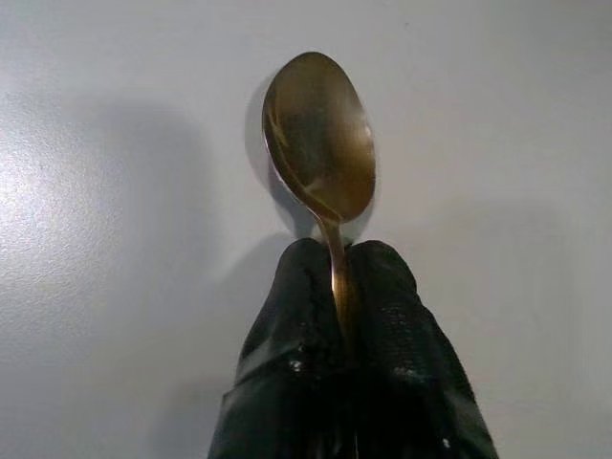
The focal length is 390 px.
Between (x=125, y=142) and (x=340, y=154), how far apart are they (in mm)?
55

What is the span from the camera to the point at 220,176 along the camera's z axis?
0.346ft

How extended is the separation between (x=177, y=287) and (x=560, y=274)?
131mm

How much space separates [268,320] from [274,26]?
0.302ft

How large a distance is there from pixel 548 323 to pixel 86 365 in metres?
0.140

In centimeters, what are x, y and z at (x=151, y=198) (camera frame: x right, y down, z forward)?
(-3.9, -0.7, 9.7)

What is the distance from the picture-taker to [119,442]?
0.276 ft

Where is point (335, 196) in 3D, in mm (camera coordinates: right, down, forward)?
(7, -8, 101)

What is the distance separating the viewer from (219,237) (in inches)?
4.03

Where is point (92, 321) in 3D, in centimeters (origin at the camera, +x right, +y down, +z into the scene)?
(-4.9, 2.2, 8.8)

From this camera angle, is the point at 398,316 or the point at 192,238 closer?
the point at 398,316

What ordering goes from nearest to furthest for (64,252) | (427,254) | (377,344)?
(377,344) < (64,252) < (427,254)

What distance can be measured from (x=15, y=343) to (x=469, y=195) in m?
0.132

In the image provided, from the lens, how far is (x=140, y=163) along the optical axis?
0.319ft

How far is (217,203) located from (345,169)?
0.117 ft

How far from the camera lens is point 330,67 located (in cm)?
12.4

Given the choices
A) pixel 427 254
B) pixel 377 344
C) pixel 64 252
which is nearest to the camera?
pixel 377 344

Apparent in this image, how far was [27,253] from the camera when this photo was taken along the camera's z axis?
3.35 inches

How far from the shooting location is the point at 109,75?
98 millimetres

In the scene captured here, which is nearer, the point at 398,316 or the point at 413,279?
the point at 398,316

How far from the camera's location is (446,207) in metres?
0.127

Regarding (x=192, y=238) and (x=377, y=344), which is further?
(x=192, y=238)

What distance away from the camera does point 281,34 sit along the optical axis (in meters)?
0.118
